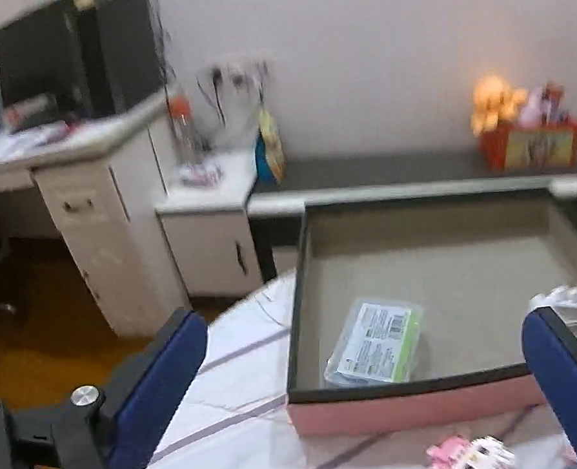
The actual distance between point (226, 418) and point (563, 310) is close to 25.6 cm.
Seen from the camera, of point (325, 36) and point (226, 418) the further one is point (325, 36).
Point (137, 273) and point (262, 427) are 96.8 cm apart.
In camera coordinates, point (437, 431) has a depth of 23.1 cm.
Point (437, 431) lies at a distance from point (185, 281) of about 117.3 cm.
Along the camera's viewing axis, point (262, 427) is 26.1 cm out.
